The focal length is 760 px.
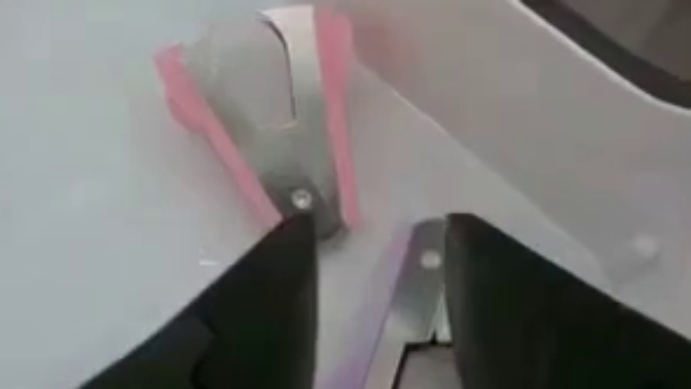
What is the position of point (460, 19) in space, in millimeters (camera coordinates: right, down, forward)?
(23, -36, 153)

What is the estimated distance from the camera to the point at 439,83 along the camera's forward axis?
175 millimetres

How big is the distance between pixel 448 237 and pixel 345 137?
0.071m

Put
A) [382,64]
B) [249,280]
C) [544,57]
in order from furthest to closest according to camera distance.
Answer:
[382,64] → [544,57] → [249,280]

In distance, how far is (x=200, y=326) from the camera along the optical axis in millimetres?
72

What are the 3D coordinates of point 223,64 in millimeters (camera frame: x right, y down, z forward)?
(-28, -30, 170)

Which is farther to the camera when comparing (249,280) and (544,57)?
(544,57)

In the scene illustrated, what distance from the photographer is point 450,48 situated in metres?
0.162

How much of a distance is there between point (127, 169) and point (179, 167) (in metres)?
0.012

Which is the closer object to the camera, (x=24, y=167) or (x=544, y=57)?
(x=544, y=57)

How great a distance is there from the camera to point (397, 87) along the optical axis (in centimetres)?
18.9

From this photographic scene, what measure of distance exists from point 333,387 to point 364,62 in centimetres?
7.9

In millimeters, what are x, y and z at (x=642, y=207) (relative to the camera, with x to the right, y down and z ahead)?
(59, 2, 155)

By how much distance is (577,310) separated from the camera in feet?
0.253

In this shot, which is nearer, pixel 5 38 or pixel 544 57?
pixel 544 57

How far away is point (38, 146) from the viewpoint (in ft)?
0.585

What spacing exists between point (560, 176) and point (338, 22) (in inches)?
2.39

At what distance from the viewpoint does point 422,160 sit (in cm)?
18.4

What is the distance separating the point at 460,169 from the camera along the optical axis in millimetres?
184

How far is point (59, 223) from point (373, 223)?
2.84 inches

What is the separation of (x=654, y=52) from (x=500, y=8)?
8.2 cm

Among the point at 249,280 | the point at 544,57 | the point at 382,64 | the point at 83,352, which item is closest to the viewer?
the point at 249,280

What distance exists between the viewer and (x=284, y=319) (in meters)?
0.074
